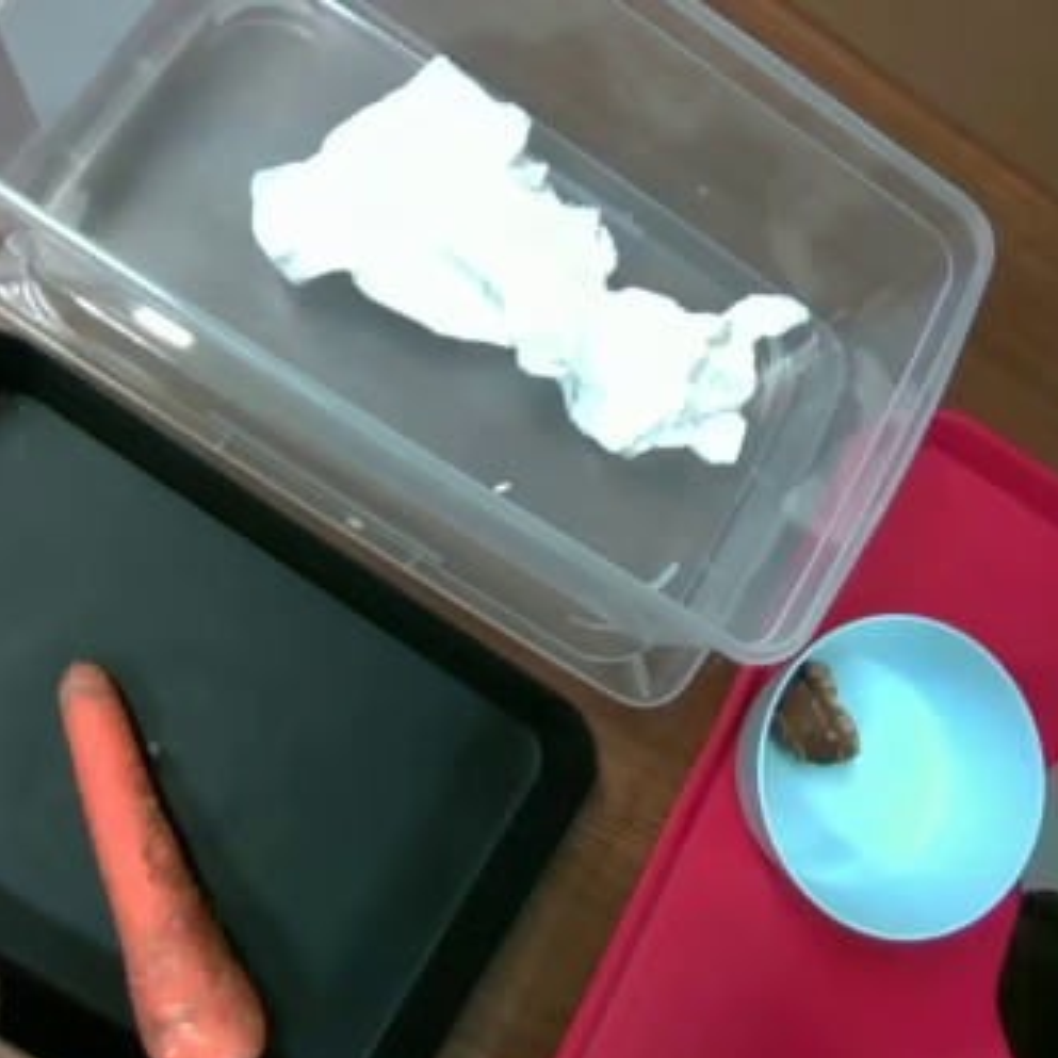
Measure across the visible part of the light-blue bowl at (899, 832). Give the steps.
Actual size ≈ 11.8 cm
Edge pixels: (793, 882), (1003, 672)
Apparent size = √((1003 − 793)² + (882 − 672)²) = 297 px
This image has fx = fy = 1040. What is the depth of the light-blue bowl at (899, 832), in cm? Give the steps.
Depth = focal length × actual size ÷ apparent size = 1040 × 11.8 ÷ 297 = 41.3 cm
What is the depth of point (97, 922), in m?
0.360
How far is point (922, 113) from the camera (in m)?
0.491
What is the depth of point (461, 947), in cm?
37.3
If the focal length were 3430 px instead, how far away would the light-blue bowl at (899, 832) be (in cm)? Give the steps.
Depth = focal length × actual size ÷ apparent size = 3430 × 11.8 ÷ 297 = 136.3 cm
